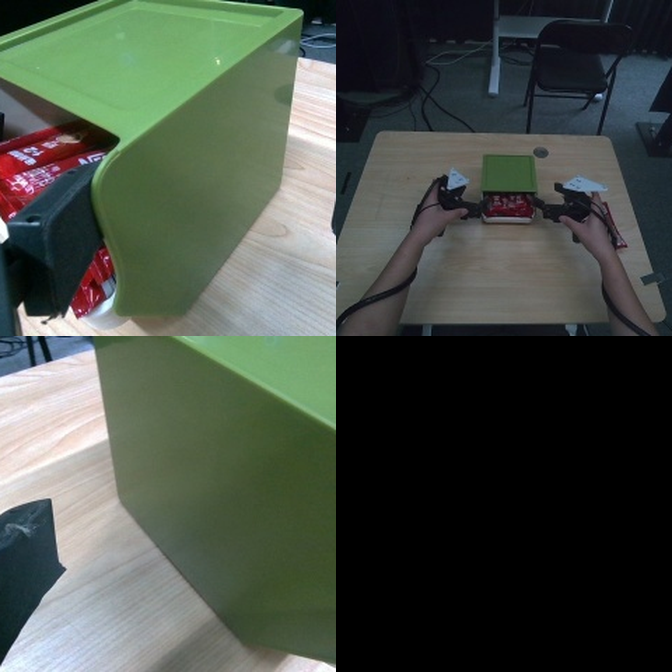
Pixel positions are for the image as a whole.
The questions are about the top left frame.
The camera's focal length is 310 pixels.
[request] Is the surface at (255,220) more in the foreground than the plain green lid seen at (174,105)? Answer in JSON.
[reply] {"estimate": false}
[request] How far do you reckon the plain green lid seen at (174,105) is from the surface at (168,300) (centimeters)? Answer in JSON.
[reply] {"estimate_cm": 9.7}
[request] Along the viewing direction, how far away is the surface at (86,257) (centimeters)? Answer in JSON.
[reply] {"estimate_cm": 7.7}
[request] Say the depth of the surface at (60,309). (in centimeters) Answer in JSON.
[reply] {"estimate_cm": 6.7}
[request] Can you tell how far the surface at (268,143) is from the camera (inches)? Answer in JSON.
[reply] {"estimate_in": 6.8}
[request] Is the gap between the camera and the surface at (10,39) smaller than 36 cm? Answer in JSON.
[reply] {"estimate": true}
